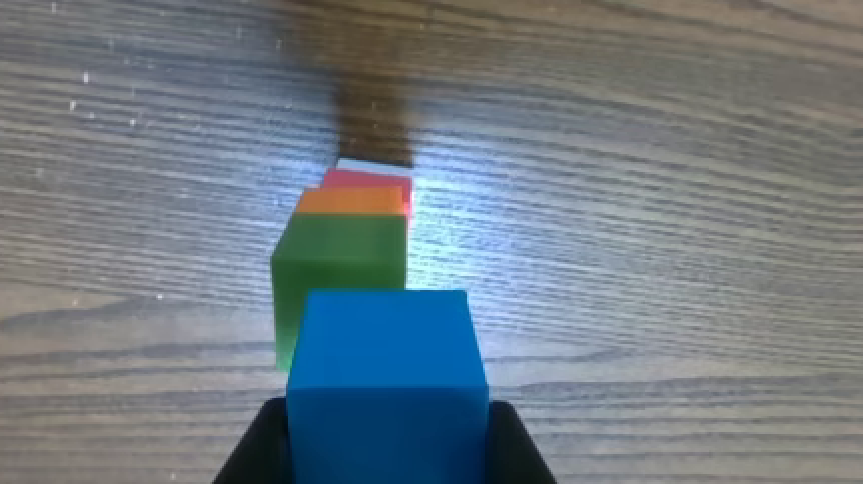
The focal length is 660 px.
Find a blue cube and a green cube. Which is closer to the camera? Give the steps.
Blue cube: at (385, 391), depth ≈ 8.5 cm
Green cube: at (341, 251), depth ≈ 13.3 cm
Compare the depths: 8.5 < 13.3
Closer to the camera: blue cube
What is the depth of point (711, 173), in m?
0.219
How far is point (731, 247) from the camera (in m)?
0.228
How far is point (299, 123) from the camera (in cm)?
21.7
